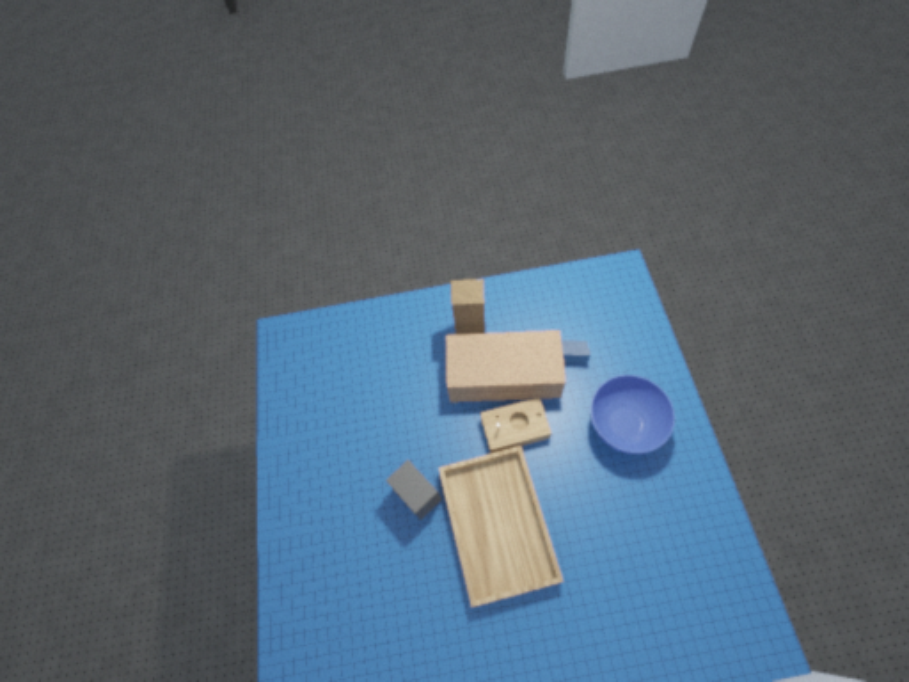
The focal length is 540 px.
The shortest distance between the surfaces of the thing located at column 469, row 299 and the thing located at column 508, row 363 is 1.8cm.
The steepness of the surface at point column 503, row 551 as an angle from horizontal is 0°.
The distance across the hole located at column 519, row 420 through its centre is 3.8cm.
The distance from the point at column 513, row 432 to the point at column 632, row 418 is 24.3cm.
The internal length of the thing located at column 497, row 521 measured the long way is 23.0cm.
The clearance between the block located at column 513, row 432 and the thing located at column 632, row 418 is 7.8cm.
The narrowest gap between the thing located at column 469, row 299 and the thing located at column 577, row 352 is 15.9cm.
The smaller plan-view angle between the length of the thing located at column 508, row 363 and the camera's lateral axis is 1°.
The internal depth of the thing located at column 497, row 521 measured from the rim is 2.4cm.
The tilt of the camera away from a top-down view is 27°.
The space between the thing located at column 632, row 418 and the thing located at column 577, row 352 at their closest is 7.0cm.
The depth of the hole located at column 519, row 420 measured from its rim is 2.1cm.
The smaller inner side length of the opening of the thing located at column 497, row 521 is 14.7cm.
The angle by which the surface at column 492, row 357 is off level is 0°.
